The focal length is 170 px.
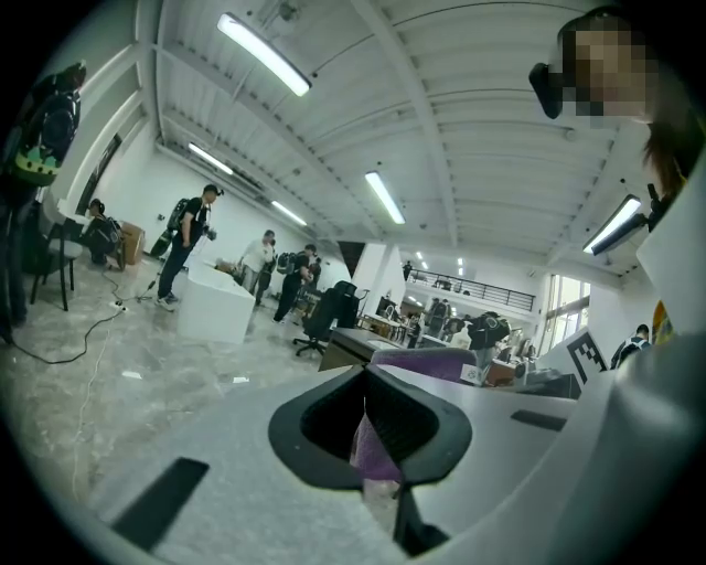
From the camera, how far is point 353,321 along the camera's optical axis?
7.326ft

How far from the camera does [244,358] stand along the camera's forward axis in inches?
55.08

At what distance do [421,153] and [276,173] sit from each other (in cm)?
302.8

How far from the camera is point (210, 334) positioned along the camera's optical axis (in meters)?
1.352

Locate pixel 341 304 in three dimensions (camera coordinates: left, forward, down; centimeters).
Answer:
(23.8, 210.3, 27.8)

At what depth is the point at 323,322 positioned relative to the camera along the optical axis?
1994 mm

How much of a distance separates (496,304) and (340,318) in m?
5.689

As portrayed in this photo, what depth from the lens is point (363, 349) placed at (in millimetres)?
861

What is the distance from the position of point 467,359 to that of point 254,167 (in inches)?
176.80

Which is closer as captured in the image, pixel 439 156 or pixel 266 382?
pixel 266 382

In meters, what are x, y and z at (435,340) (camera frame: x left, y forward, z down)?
(-1.341, 2.767, 1.046)

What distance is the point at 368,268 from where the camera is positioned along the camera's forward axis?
4.638 m

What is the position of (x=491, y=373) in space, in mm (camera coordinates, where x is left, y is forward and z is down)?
(-2139, 2114, 1494)

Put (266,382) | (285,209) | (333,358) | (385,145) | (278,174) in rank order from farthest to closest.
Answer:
(285,209), (278,174), (385,145), (266,382), (333,358)

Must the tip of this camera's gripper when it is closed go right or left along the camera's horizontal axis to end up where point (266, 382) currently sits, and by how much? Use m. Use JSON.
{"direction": "left", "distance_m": 0.823}

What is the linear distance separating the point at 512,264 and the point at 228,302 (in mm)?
4490

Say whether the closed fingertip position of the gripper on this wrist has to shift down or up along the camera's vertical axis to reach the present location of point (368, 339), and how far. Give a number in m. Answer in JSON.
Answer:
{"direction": "down", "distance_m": 0.313}

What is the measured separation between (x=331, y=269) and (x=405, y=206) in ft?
10.066

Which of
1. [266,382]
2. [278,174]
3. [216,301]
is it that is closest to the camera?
[266,382]

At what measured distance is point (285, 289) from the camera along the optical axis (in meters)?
2.944

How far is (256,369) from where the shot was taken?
4.369 feet

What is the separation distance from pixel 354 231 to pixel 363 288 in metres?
1.671

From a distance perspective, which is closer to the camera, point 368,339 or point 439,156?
point 368,339

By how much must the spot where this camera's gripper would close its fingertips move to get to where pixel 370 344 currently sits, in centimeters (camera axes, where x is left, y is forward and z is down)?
(-4.6, 77.5, 29.1)

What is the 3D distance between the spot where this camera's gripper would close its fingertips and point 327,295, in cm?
195.8

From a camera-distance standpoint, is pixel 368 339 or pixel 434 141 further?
pixel 434 141

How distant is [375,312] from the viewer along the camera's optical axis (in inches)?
155.49
